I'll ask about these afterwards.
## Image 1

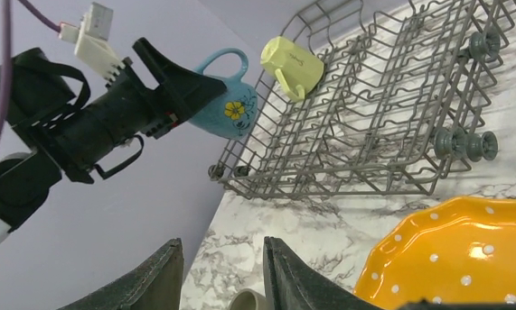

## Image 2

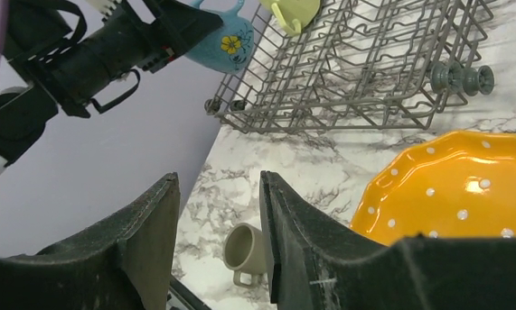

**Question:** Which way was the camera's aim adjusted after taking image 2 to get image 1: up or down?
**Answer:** up

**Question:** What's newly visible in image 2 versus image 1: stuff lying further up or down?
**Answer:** down

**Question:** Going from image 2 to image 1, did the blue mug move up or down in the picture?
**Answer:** down

